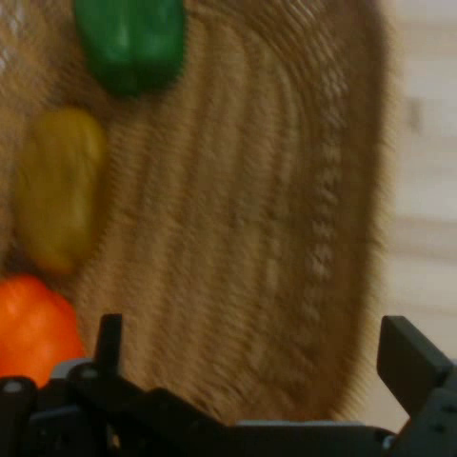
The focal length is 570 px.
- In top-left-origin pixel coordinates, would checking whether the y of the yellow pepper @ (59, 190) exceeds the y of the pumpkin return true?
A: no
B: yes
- A
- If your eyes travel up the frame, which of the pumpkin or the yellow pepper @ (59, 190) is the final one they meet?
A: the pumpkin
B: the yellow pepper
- B
